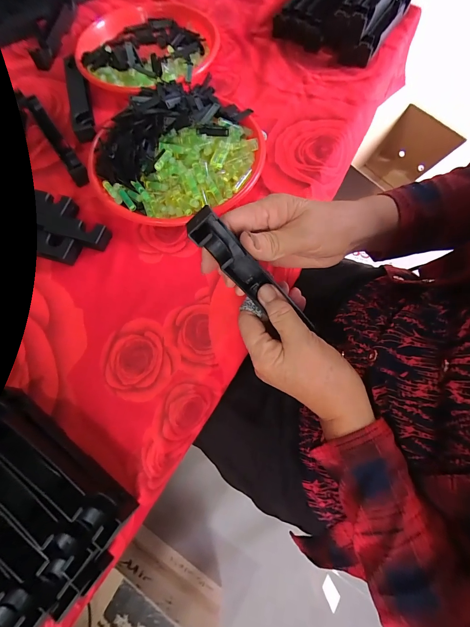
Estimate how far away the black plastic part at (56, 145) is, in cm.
44.7
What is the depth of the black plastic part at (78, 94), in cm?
47.5
